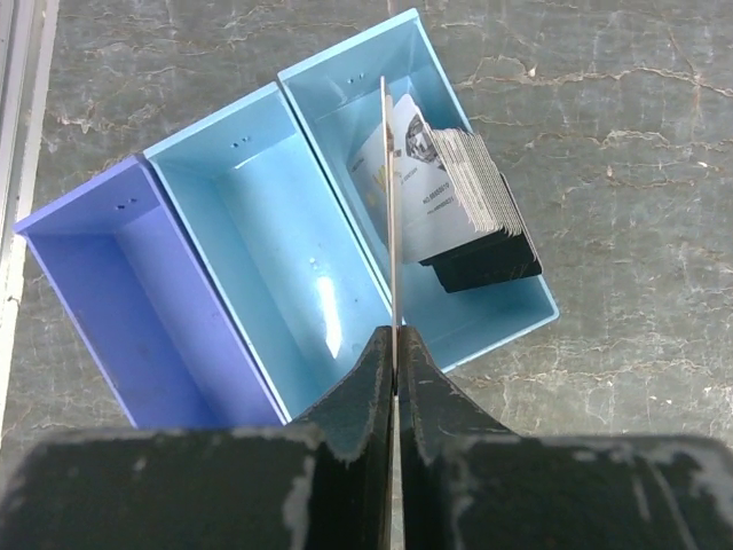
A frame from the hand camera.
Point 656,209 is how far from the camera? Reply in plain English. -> 30cm, roughly.
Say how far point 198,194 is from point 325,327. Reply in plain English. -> Around 11cm, point to point.
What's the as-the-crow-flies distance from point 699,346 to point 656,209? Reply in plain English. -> About 9cm apart.
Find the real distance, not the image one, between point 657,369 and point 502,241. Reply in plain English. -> I'd say 16cm.
